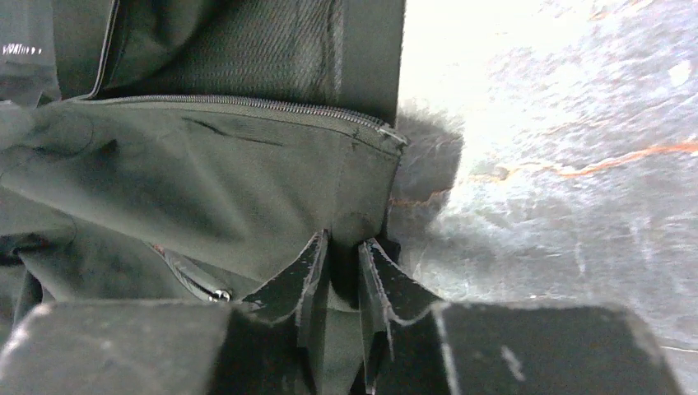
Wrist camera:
The camera sees the spot at 589,223 at a depth of 0.11 m.
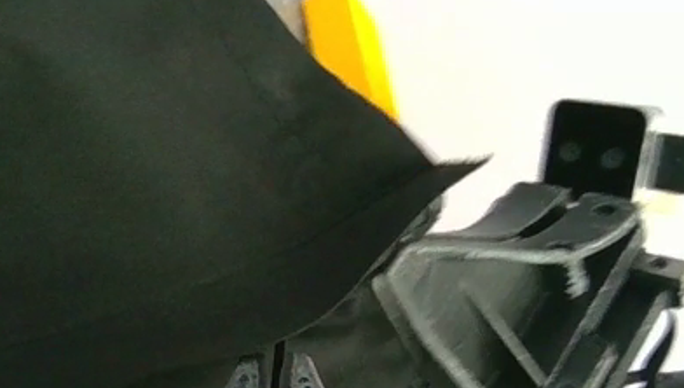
The camera sees the spot at 203,110 at a depth of 0.25 m.
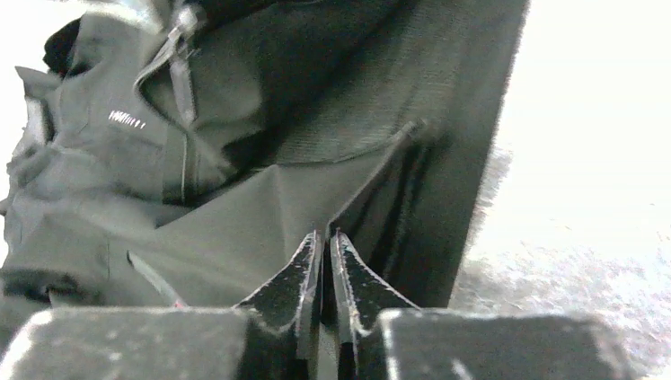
The camera sees the spot at 404,82 at a depth of 0.21 m.
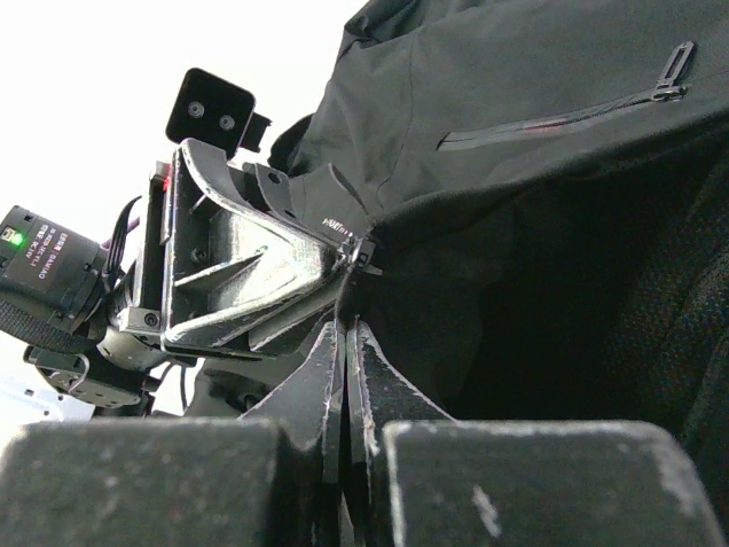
The camera sees the spot at 110,351 at a depth of 0.28 m.
